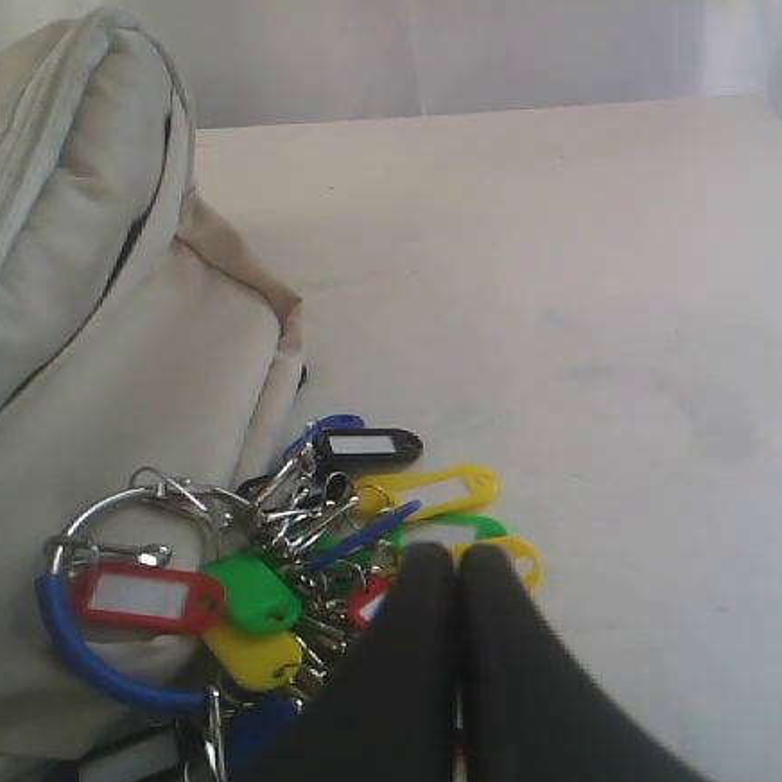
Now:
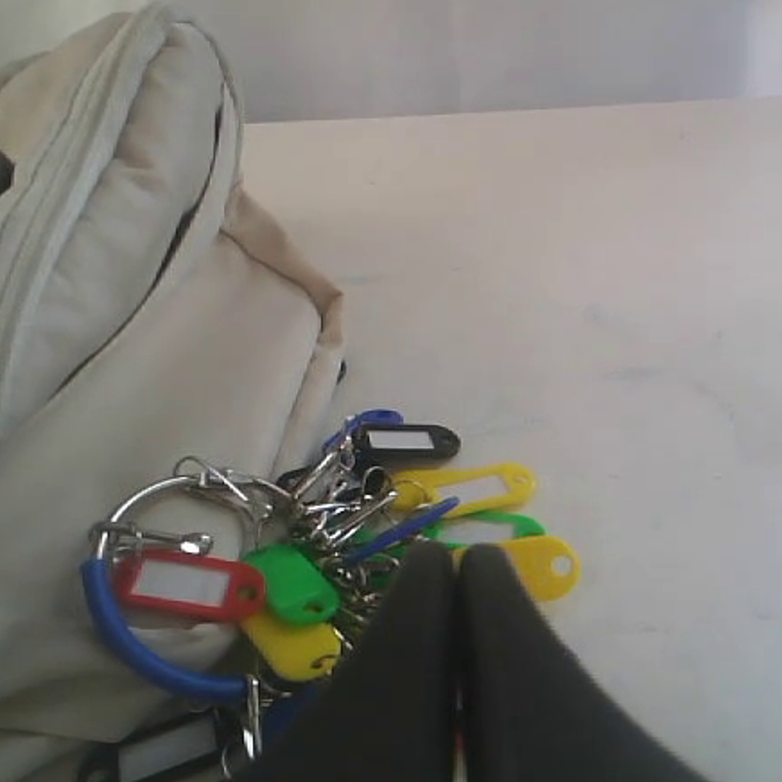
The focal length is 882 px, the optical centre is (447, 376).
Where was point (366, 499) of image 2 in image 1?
[328, 505]
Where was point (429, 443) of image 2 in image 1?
[391, 447]
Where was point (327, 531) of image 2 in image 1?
[288, 539]
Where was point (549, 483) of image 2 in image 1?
[511, 484]
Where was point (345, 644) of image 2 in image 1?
[307, 652]
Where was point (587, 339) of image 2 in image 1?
[547, 340]
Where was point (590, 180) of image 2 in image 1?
[550, 181]
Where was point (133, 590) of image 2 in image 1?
[90, 605]
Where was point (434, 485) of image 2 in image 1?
[397, 488]
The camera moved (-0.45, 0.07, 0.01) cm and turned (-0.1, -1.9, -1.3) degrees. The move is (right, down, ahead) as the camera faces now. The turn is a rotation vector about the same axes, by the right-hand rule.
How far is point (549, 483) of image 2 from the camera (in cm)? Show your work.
Same point in image 1: (511, 484)
Lens distortion: small
With the camera's turn undone = (511, 484) rotated by (0.1, 1.9, 1.3) degrees = (538, 485)
Disparity in x = 538 - 549 = -11 px
Pixels from centre = 538 - 447 = 91 px
Depth = (focal length * move right - pixels from centre * move ahead) / disparity = (882 * (-0.45) - 91 * 0.01) / (-11) = (-396.9 - 0.91) / (-11) = -397.81 / (-11) = 36.2 cm
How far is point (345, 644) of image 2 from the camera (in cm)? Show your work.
Same point in image 1: (307, 652)
Lens distortion: small
With the camera's turn undone = (307, 652) rotated by (0.1, 1.9, 1.3) degrees = (331, 646)
Disparity in x = 331 - 345 = -14 px
Pixels from centre = 331 - 447 = -116 px
Depth = (focal length * move right - pixels from centre * move ahead) / disparity = (882 * (-0.45) - (-116) * 0.01) / (-14) = (-396.9 - (-1.16)) / (-14) = -395.74 / (-14) = 28.3 cm
